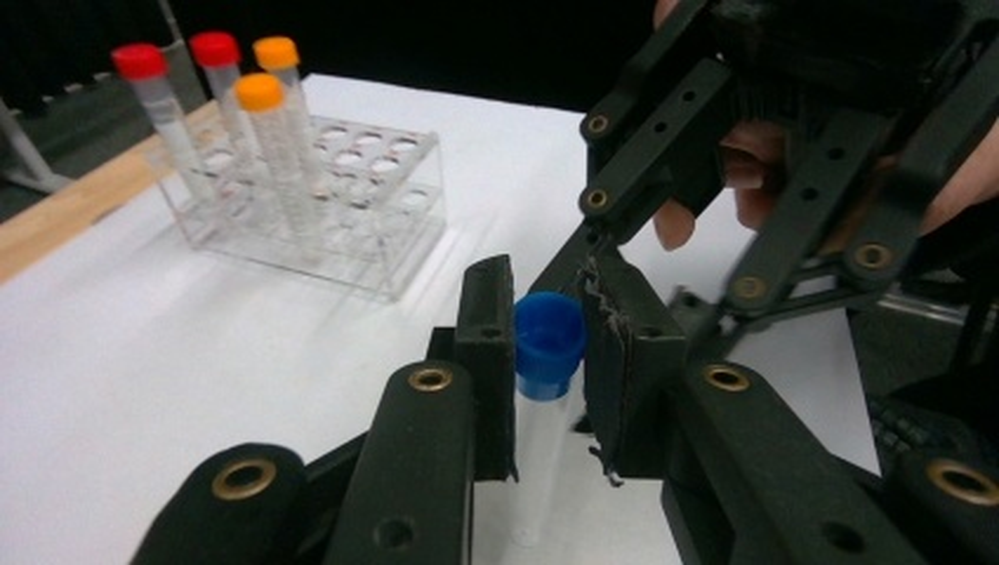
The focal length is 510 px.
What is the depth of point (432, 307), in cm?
30.7
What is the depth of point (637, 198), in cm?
14.1
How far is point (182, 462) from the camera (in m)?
0.236
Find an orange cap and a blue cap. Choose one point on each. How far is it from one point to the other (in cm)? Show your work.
Orange cap: at (257, 88), depth: about 24.8 cm
Blue cap: at (550, 323), depth: about 9.4 cm
Offset across the image: about 16.3 cm
Depth offset = 24.8 - 9.4 = 15.4 cm
Distance = sqrt(offset across the image^2 + depth offset^2) = sqrt(16.3^2 + 15.4^2) = 22.4 cm
